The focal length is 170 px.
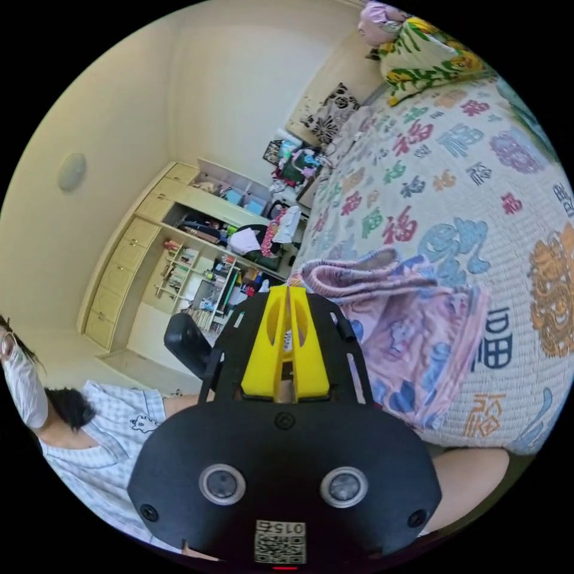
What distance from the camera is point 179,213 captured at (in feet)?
6.935

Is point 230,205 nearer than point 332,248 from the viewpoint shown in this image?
No

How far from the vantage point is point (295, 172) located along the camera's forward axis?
5.265ft

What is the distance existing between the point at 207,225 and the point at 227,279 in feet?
3.251

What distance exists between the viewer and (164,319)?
7.222 feet

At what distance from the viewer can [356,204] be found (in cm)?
54.9

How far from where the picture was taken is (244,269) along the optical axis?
7.811 ft

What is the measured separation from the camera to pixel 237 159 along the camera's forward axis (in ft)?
6.311

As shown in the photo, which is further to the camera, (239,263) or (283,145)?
(239,263)

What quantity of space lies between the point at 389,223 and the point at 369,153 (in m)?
0.537

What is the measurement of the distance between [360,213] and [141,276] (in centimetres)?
281.0

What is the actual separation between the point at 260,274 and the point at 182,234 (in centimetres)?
128.6

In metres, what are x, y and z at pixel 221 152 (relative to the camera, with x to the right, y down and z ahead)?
(-0.955, -1.988, 1.827)

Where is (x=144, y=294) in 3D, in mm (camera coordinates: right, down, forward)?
(-2299, 57, 2116)

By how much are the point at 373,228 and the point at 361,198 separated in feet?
0.655

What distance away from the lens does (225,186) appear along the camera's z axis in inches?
94.23

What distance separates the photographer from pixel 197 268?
7.970 feet

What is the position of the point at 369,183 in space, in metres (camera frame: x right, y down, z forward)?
(0.303, -0.399, 0.506)

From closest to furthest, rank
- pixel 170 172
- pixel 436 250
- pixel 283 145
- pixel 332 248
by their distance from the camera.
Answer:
1. pixel 436 250
2. pixel 332 248
3. pixel 283 145
4. pixel 170 172

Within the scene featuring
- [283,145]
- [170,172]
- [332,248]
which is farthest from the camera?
[170,172]

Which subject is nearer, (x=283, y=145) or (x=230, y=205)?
(x=283, y=145)

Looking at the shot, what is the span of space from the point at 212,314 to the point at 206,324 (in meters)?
0.154

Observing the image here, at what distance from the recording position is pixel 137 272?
5.945 ft
